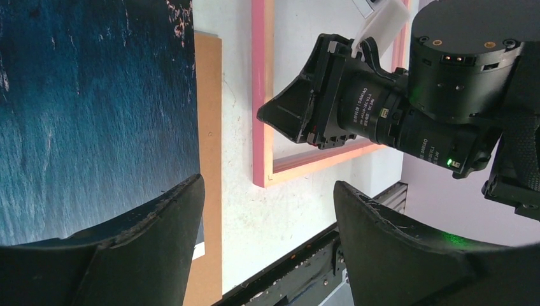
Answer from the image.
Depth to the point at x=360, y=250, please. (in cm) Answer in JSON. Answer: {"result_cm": 10.5}
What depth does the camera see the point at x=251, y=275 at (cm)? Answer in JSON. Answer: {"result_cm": 37.8}
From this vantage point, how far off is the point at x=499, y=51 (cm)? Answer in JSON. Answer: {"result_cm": 12.7}
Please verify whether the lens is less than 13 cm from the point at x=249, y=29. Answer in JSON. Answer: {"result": false}
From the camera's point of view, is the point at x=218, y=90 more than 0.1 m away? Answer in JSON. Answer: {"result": true}
